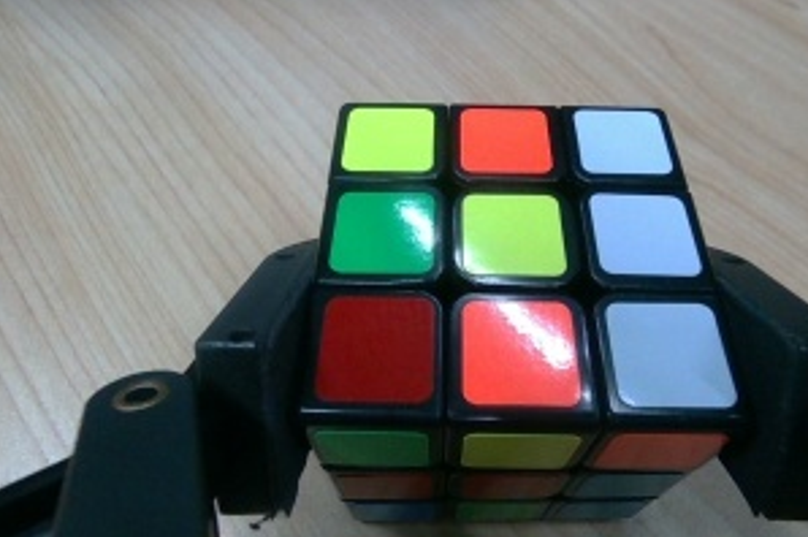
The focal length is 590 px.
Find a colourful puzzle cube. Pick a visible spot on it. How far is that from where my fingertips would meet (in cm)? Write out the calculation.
Where the fingertips would meet: pixel (487, 302), depth ≈ 11.2 cm
Colourful puzzle cube: pixel (519, 394), depth ≈ 6.3 cm
Ahead = object depth − fingertip depth = 6.3 − 11.2 = -4.9 cm
Right of the fingertips ≈ 0.0 cm
Down from the fingertips ≈ 0.6 cm
Total distance = √(ahead² + right² + down²) = √((-4.9)² + 0.0² + 0.6²) = 4.9 cm
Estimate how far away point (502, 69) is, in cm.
19.3
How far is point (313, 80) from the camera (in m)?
0.187
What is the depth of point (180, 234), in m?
0.151
